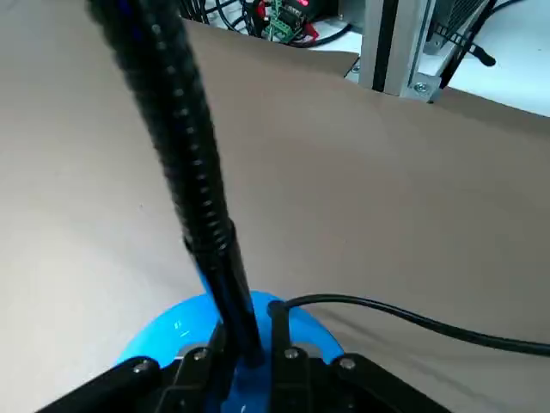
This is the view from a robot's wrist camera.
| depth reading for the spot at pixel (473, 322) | 0.18 meters |
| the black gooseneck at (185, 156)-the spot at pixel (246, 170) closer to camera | the black gooseneck at (185, 156) |
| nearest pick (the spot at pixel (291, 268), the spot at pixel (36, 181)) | the spot at pixel (291, 268) |
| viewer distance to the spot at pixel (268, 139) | 0.28 meters |
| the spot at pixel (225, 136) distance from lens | 0.29 meters |
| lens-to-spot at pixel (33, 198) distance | 0.28 meters |
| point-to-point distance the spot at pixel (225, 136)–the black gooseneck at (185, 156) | 0.24 meters |
